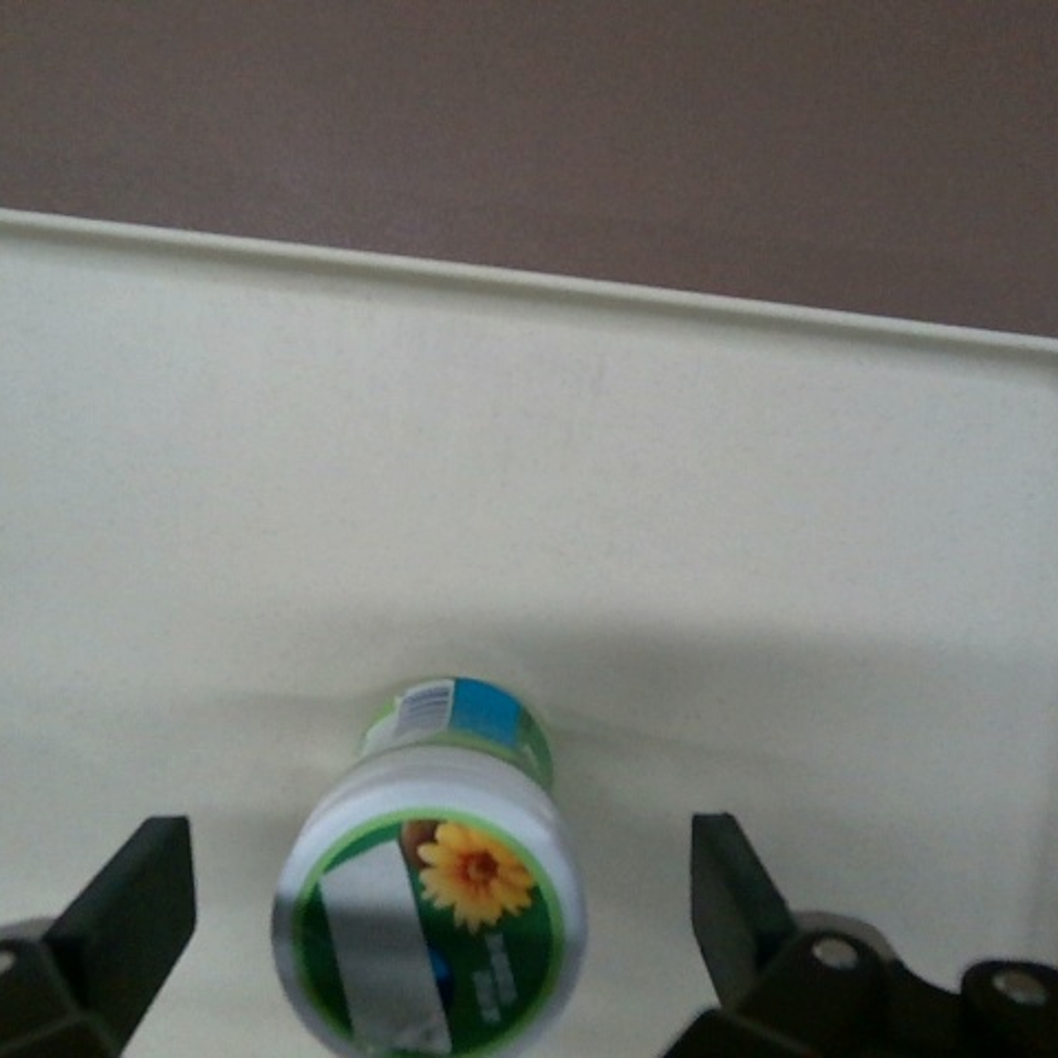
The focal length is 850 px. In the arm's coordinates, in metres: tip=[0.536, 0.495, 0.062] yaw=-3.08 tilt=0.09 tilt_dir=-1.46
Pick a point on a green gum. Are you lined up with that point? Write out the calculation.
Green gum: at (433, 904)
Going straight down, the gripper lands at: (446, 821)
Gap right in the image ≈ -0.003 m
Gap up in the image ≈ -0.010 m
Image right, in the arm's axes = (cos(yaw), sin(yaw)) = (cos(-3.08), sin(-3.08)) = (-0.998, -0.062)
Image up, in the arm's axes = (-sin(yaw), cos(yaw)) = (0.062, -0.998)
Move = gap right × image right + gap up × image up = -0.003 × (-0.998, -0.062) + (-0.010) × (0.062, -0.998) = (0.002, 0.010) m
Target = tip + move = (0.536, 0.495) + (0.002, 0.010) = (0.538, 0.505) m
Length of the move = √(0.002² + 0.010²) = 0.010 m
Lined up (within 0.02 m)? 0.010 < 0.02, so yes
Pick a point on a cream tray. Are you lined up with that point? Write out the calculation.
Cream tray: at (776, 552)
Going straight down, the gripper lands at: (446, 821)
Gap right in the image ≈ 0.082 m
Gap up in the image ≈ 0.044 m
Image right, in the arm's axes = (cos(yaw), sin(yaw)) = (cos(-3.08), sin(-3.08)) = (-0.998, -0.062)
Image up, in the arm's axes = (-sin(yaw), cos(yaw)) = (0.062, -0.998)
Move = gap right × image right + gap up × image up = 0.082 × (-0.998, -0.062) + 0.044 × (0.062, -0.998) = (-0.079, -0.049) m
Target = tip + move = (0.536, 0.495) + (-0.079, -0.049) = (0.457, 0.446) m
Length of the move = √((-0.079)² + (-0.049)²) = 0.093 m
Lined up (within 0.02 m)? 0.093 ≥ 0.02, so no
